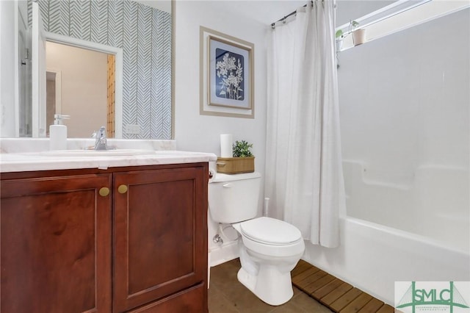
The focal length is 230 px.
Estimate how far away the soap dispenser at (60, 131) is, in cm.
115.9
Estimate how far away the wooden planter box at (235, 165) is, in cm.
172.3
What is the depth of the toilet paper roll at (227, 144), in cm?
178.6
